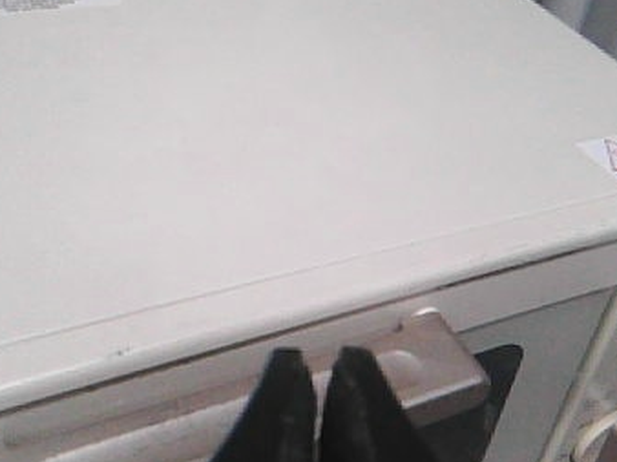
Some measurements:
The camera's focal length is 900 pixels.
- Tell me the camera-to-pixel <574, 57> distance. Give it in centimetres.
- 35 cm, roughly.
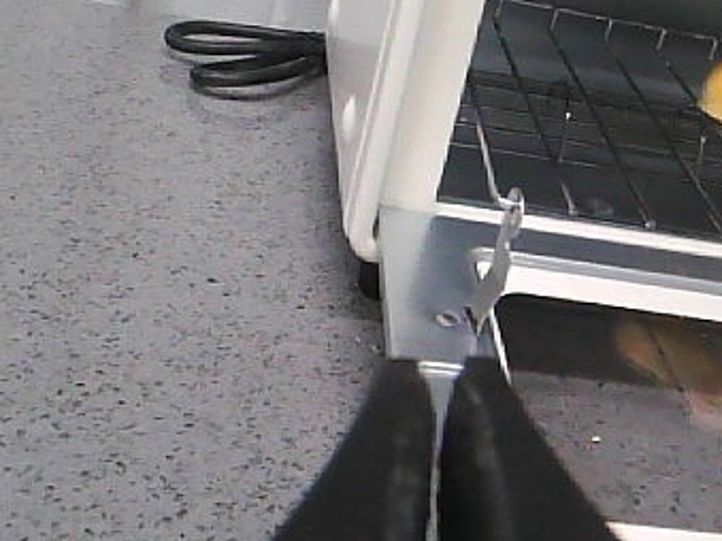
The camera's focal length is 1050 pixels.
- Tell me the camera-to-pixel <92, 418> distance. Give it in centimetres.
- 29 cm, roughly.
